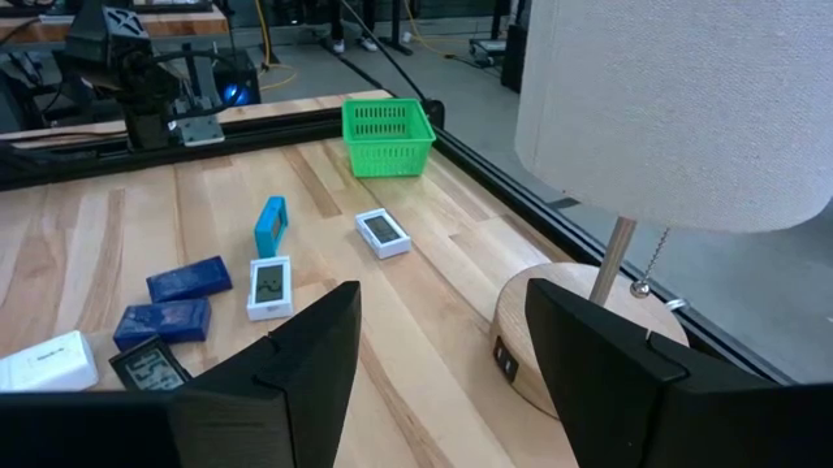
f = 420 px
The width of the white block at (276, 307) is 3 centimeters.
Relative to the camera, the green basket sits at a depth of 53 centimeters.
The actual distance between the dark display at (270, 273) and the blue charger at (273, 221) is close to 6 centimeters.
